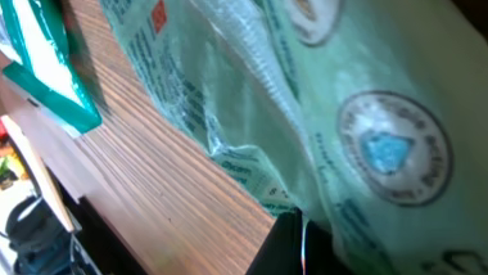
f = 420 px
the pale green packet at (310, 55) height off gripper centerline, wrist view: 49 millimeters up
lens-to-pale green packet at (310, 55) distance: 60 millimeters
